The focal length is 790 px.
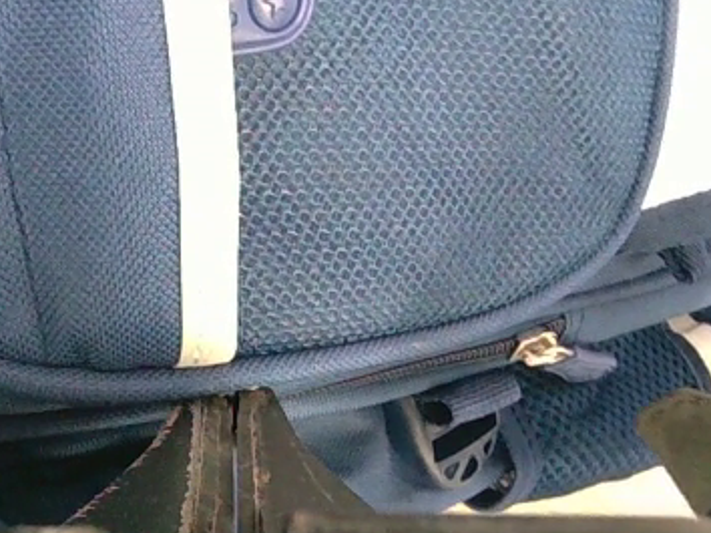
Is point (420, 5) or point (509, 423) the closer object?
point (420, 5)

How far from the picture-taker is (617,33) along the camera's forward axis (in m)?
0.153

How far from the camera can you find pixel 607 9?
0.150 meters

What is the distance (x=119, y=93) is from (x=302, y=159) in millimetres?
31

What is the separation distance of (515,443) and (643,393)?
0.048m

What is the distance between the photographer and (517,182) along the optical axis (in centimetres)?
14.7

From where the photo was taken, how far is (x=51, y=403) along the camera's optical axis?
0.119 meters

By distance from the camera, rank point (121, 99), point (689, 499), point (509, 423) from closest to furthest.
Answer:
point (121, 99) → point (689, 499) → point (509, 423)

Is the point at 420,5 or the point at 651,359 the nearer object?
the point at 420,5

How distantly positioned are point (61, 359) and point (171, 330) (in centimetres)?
1.7

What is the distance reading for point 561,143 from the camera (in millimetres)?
151

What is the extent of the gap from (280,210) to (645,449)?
0.514ft

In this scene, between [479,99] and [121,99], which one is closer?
[121,99]

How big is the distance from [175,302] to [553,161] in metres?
0.075

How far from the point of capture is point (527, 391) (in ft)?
0.715

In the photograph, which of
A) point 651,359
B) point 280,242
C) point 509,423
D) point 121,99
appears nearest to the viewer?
point 121,99

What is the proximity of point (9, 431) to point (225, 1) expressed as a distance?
74 millimetres

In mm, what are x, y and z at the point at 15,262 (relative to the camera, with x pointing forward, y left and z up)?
(105, 47, 1)

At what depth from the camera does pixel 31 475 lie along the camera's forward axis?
13.0 cm

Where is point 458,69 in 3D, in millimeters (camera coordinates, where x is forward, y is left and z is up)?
(134, -16, 32)

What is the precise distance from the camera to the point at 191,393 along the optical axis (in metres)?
0.126

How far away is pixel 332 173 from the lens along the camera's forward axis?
12.5 centimetres

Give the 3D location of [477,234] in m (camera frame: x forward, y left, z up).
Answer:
(0.146, -0.021, 0.006)
